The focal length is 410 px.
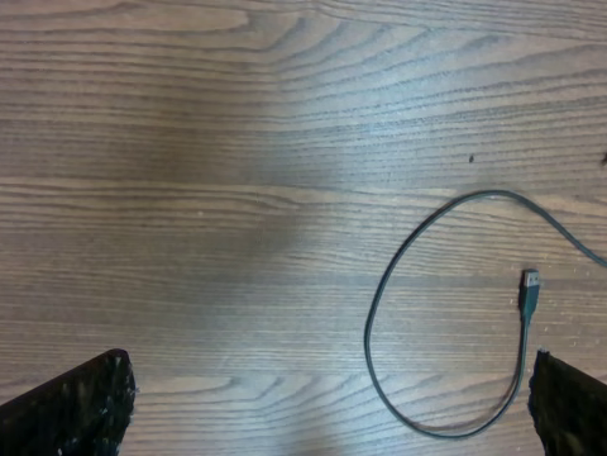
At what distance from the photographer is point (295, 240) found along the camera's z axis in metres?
0.329

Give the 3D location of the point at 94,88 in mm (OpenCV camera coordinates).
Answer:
(-148, -99, 304)

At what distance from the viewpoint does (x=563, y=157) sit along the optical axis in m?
0.319

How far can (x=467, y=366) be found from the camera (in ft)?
1.172

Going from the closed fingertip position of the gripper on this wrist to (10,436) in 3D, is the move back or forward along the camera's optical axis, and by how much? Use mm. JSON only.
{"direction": "back", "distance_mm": 30}

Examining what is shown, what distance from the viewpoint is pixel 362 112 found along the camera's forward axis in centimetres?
30.9

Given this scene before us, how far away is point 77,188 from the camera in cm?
31.8

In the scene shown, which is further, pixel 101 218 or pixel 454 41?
pixel 101 218

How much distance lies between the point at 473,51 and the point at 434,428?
1.074ft

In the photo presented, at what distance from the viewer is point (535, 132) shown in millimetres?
314

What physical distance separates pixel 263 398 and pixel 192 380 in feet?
0.202

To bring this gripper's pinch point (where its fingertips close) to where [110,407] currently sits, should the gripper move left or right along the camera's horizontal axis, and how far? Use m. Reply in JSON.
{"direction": "left", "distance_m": 0.048}

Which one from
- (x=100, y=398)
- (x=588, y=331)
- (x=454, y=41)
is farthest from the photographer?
(x=588, y=331)

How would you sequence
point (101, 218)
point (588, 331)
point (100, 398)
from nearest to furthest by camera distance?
point (100, 398) → point (101, 218) → point (588, 331)

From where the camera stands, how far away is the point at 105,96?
305mm

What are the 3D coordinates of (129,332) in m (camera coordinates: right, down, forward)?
(-0.139, 0.084, 0.343)

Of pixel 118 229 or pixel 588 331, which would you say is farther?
pixel 588 331

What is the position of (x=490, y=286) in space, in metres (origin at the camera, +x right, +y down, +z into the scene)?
(0.161, 0.051, 0.341)

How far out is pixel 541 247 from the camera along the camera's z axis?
335 millimetres

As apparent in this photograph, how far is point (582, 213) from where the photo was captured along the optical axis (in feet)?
1.080

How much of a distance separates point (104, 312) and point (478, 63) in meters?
0.351

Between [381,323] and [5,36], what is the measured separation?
346 mm

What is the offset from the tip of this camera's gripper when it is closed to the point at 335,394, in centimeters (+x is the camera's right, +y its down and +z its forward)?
(2.2, 11.2, 26.4)

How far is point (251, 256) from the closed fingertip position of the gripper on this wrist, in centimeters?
24.2

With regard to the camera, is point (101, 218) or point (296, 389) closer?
point (101, 218)

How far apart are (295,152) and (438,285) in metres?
0.162

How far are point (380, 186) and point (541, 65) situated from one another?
0.516ft
